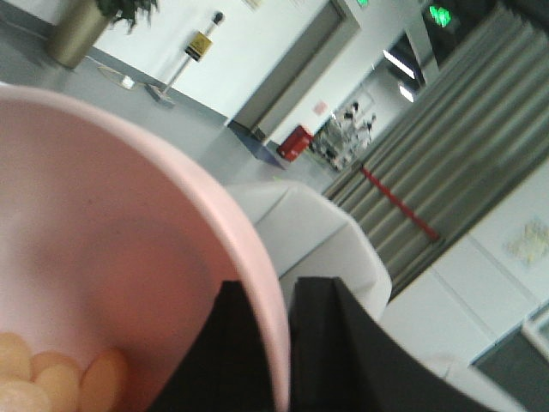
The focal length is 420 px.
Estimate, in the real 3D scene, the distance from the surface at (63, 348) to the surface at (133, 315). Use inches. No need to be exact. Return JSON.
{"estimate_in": 1}
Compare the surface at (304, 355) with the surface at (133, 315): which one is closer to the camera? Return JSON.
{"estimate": "surface at (304, 355)"}
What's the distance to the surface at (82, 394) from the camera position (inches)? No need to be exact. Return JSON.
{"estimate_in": 5}
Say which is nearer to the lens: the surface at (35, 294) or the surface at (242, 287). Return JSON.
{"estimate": "surface at (242, 287)"}
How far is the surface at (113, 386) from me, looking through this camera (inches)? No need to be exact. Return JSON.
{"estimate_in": 5}
